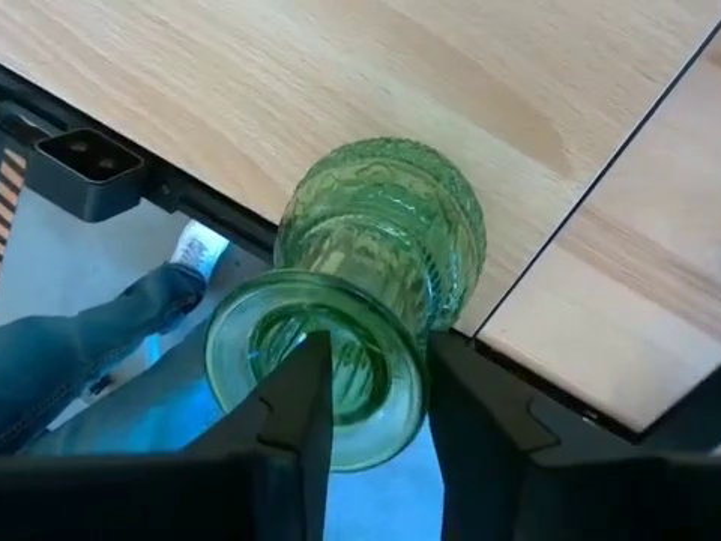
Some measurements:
depth at the green vase located at <380, 242> - 5 in
depth at the spot at pixel <518, 116> - 8 in
larger camera distance the spot at pixel <108, 356> or the spot at pixel <304, 371> - The spot at pixel <108, 356>
the spot at pixel <558, 217> distance from lens - 8 in
farther from viewpoint the spot at pixel <624, 57> vs the spot at pixel <141, 226> - The spot at pixel <141, 226>
